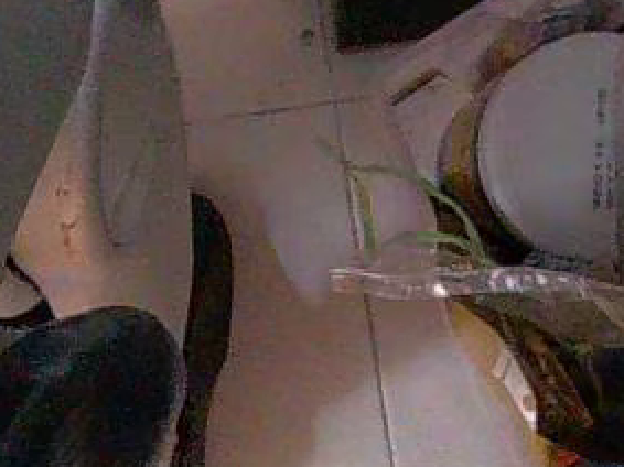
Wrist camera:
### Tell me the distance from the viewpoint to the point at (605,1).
37.4 cm

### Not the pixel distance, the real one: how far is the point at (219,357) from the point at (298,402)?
5.6 cm

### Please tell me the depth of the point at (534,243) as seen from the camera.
36.4 cm

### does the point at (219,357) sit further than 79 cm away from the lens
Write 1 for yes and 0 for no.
0

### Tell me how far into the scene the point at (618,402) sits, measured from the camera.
35.0 cm

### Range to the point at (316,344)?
55.7 cm

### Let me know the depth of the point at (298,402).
55.3 cm

